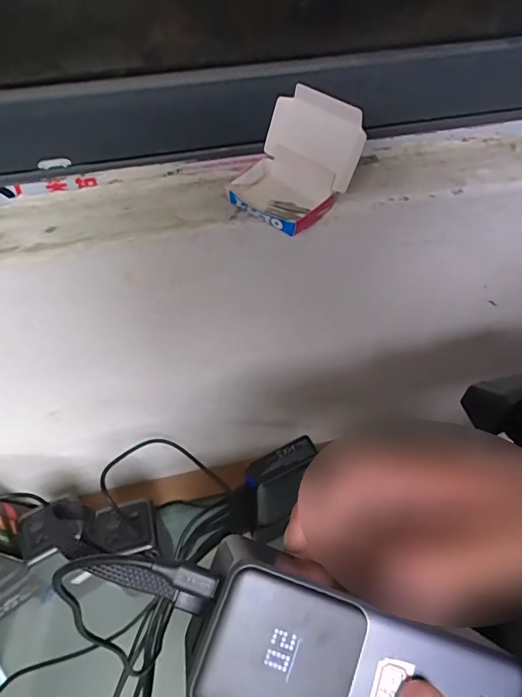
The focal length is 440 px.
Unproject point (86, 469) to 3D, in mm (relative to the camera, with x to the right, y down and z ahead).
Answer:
(-197, 137, 499)

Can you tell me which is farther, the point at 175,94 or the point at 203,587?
the point at 175,94

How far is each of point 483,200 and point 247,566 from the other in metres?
0.31

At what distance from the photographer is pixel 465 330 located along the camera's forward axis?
46.2 cm

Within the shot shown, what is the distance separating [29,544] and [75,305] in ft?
0.72

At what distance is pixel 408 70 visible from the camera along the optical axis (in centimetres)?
36.7

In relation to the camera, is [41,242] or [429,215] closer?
[41,242]

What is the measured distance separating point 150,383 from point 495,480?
0.952ft

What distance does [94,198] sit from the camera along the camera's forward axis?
1.020ft

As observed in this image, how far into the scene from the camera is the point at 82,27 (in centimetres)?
28.8

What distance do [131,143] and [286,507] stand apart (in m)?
0.37

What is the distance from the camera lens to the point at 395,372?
48.9 cm

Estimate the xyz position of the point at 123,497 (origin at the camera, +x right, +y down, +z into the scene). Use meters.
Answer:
(-0.167, 0.181, 0.535)

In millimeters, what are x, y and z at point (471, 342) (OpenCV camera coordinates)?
(229, -6, 481)

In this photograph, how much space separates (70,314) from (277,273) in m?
0.16

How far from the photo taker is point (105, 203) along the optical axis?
308 mm

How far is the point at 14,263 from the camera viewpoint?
0.28 metres

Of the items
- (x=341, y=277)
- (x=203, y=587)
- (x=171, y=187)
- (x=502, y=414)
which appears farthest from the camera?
(x=341, y=277)

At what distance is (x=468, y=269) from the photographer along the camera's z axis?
39.2 centimetres

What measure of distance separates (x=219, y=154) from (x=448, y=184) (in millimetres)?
182

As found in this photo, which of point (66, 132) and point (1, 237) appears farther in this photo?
point (66, 132)

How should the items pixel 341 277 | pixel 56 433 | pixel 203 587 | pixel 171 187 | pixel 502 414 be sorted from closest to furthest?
pixel 203 587 → pixel 502 414 → pixel 171 187 → pixel 341 277 → pixel 56 433

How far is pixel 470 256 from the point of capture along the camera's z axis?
379mm
